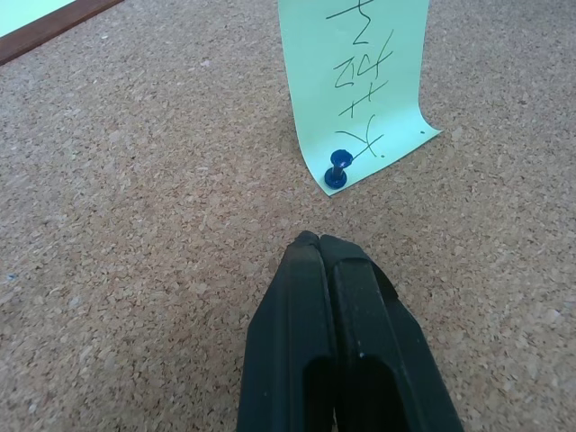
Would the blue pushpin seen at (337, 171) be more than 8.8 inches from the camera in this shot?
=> no
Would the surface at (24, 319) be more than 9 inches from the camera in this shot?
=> no
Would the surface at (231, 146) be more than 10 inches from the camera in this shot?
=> no
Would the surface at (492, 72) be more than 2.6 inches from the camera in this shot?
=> yes
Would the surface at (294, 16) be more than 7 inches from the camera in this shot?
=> no
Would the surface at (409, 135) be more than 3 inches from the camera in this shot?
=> yes
